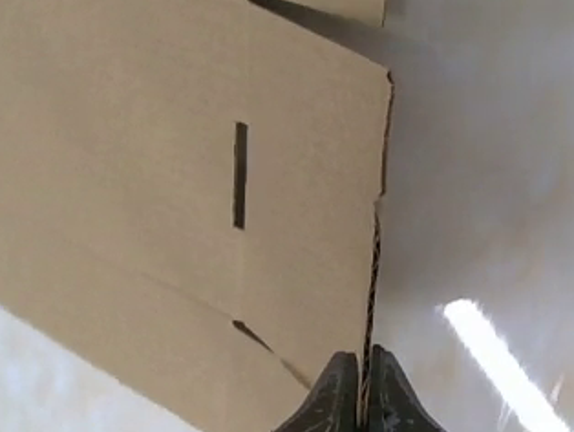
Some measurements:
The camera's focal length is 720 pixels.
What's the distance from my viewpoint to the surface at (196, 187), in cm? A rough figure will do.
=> 21
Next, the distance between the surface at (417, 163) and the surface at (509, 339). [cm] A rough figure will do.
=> 5
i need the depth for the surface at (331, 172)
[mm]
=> 184
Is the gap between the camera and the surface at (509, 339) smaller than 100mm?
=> no
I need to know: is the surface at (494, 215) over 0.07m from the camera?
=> yes
